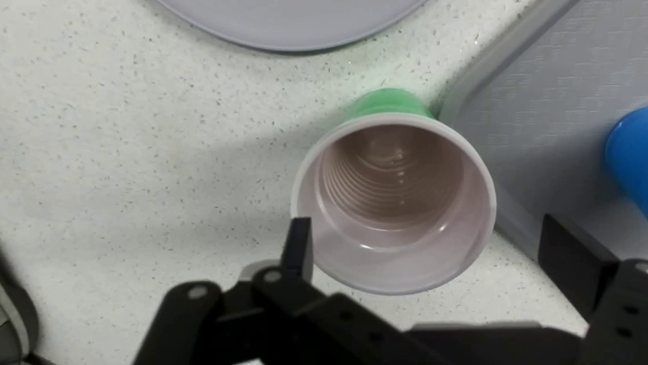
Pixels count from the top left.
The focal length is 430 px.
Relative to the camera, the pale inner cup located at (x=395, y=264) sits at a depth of 0.22 m.
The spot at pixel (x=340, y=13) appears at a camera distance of 0.27 m.
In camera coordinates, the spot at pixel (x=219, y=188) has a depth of 0.35 m.
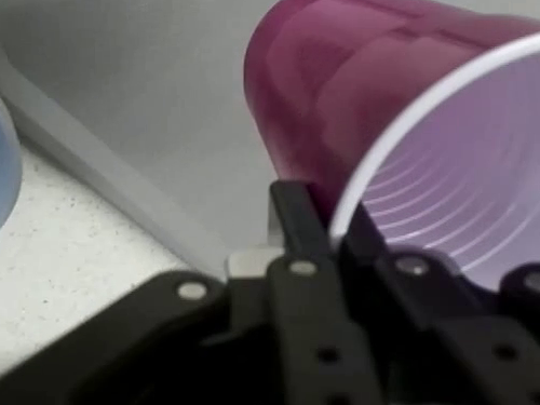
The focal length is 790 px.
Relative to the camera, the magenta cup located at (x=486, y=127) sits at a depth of 0.22 m.
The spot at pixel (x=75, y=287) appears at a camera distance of 0.52 m.
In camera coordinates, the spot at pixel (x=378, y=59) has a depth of 0.16 m.
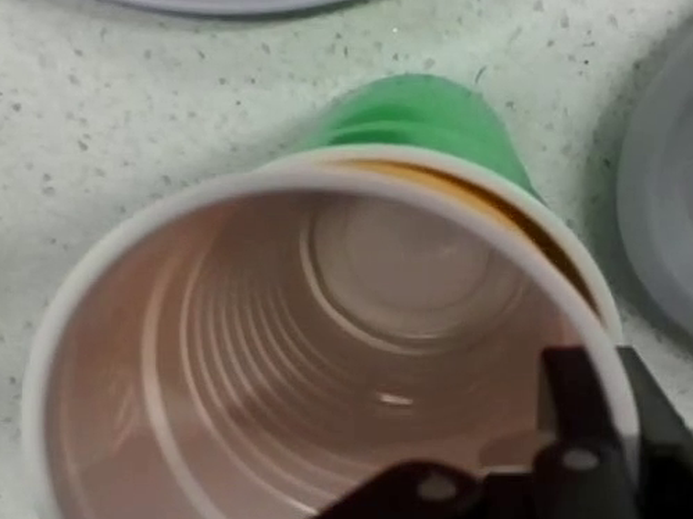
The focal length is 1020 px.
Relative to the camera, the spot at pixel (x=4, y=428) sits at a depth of 0.37 m.
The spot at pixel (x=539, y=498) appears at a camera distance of 0.12 m.
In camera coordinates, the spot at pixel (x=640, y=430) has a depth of 0.14 m.
